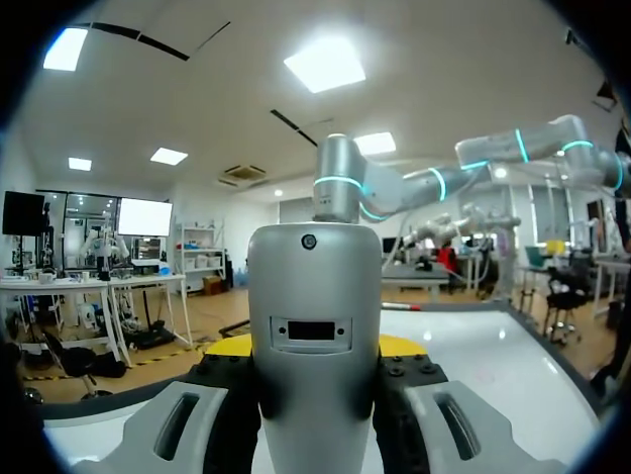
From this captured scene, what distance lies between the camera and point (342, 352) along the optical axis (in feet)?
0.223

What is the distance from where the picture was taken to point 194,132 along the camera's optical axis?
8.065 feet

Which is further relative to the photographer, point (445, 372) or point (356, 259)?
point (445, 372)

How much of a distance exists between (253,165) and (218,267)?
8.154 ft

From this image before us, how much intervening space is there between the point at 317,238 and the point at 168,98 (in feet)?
9.105

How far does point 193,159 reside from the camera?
10.634 feet

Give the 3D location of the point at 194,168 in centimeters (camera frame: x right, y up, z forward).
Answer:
(-241.3, 138.3, 362.1)

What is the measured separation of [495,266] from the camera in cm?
299.6

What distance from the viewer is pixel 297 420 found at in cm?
6.3

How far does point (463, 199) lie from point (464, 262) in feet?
4.652

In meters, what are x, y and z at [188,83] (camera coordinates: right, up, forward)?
(-1.327, 1.609, 1.493)

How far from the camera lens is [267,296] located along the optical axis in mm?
73

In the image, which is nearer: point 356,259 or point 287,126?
point 356,259

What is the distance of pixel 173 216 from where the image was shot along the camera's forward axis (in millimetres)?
4039

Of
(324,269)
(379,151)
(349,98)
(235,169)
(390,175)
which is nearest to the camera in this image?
(324,269)

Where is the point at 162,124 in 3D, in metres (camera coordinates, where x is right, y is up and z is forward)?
(-2.082, 1.539, 2.045)

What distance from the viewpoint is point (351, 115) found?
7.990ft

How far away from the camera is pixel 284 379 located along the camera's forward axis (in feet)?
0.216

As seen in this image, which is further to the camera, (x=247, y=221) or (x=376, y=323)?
(x=247, y=221)

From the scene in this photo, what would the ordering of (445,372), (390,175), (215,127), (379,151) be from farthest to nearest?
(379,151), (215,127), (390,175), (445,372)

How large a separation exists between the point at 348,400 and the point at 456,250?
4710 mm

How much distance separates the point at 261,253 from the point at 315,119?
9.556ft

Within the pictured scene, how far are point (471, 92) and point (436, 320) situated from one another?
8.490ft
